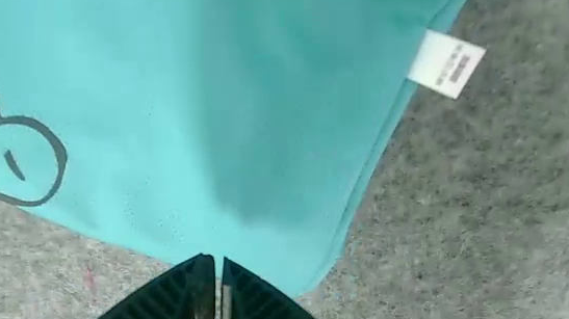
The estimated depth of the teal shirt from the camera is 15 cm.
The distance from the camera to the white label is 14 cm.
